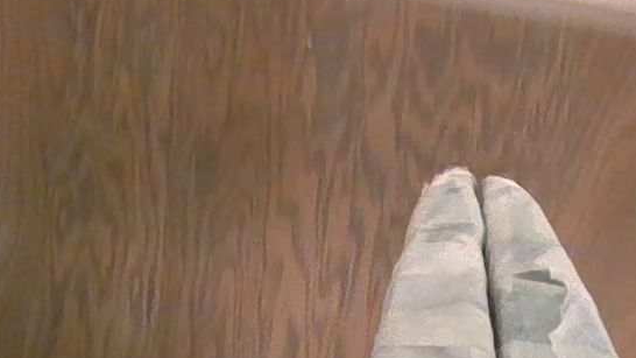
<question>Range to the spot at column 579, row 83?</question>
<answer>Estimated at 56 cm.</answer>
<question>Report the depth value at the spot at column 115, row 179.</question>
<answer>Around 58 cm.</answer>
<question>20 cm — is the spot at column 193, row 65 closer than that to the camera? (Y/N)</question>
<answer>N</answer>
